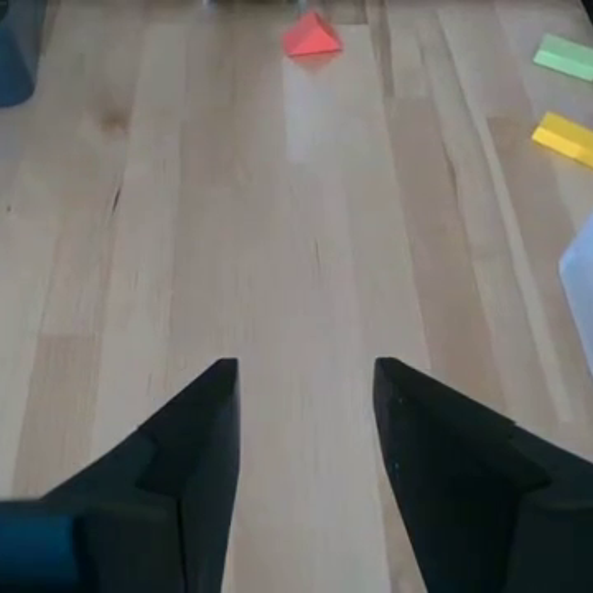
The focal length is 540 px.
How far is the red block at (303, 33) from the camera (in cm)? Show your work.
True span: about 4.9 cm
Opposite edges: (284, 36), (333, 31)
Span in the image = sqrt((333 - 284)^2 + (36 - 31)^2) = 49 px
Distance = focal length * true span / span in the image = 540 * 4.9 / 49 = 54.0 cm
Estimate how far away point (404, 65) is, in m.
0.528
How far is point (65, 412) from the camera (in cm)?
36.2
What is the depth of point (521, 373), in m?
0.381
